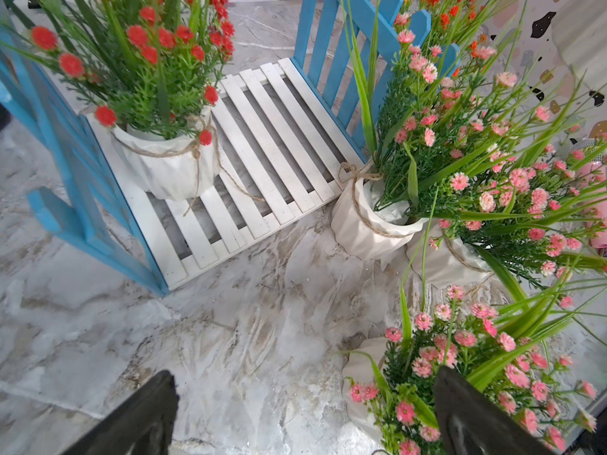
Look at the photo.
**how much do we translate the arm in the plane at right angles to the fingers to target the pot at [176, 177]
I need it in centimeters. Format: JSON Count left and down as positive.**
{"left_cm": 11.9, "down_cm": -2.7}

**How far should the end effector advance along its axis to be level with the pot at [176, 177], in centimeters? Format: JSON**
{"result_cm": 17.0}

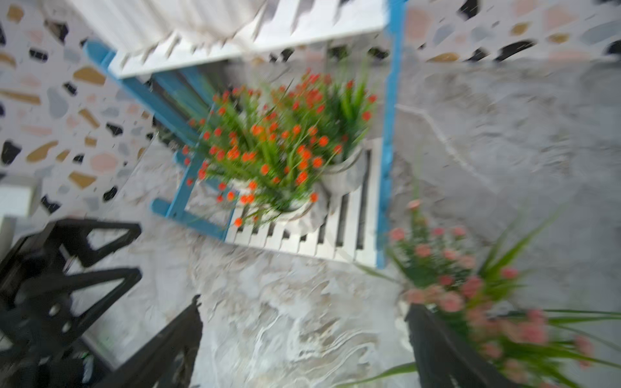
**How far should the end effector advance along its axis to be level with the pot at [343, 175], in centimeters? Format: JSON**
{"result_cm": 24.3}

